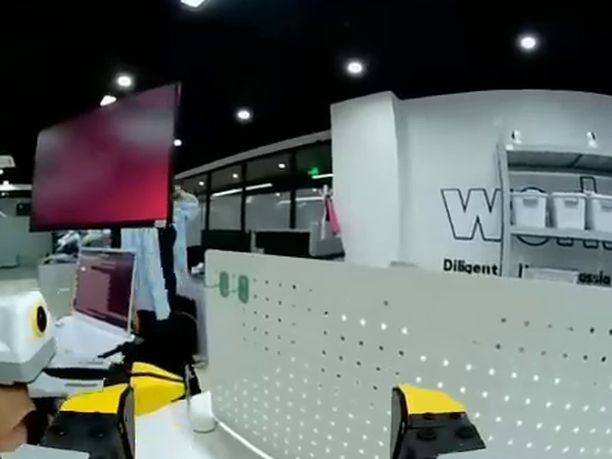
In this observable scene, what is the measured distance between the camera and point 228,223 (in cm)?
493.6

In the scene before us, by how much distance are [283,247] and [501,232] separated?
252.1cm

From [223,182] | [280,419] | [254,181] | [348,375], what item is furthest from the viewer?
[223,182]

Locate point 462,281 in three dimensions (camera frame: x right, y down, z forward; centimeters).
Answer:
(15.1, 4.6, 24.7)

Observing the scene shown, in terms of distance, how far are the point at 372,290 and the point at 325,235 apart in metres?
2.562

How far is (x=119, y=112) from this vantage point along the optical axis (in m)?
0.604

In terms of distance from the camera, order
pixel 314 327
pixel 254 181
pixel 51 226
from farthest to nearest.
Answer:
pixel 254 181 > pixel 51 226 > pixel 314 327

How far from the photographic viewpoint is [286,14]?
2026 millimetres

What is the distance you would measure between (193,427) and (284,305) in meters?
0.366

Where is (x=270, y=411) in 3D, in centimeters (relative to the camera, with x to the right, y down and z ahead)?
(-4.8, 28.9, 39.6)

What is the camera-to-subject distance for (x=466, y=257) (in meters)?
2.366

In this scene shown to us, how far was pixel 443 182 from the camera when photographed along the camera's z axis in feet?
8.294

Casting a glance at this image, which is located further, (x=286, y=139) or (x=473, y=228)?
(x=286, y=139)

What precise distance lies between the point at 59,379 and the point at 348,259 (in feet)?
8.988

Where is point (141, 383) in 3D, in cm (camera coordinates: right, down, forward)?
(-12.2, 11.7, 17.2)

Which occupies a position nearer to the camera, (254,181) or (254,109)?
(254,109)

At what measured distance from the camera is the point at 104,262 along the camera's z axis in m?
0.711

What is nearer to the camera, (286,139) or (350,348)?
(350,348)

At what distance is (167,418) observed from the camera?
0.476m

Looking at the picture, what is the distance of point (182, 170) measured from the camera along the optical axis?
5.745 metres

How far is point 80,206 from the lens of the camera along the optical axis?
60.9cm

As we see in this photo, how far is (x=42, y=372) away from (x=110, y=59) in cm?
328.4

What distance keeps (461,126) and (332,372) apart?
110.37 inches
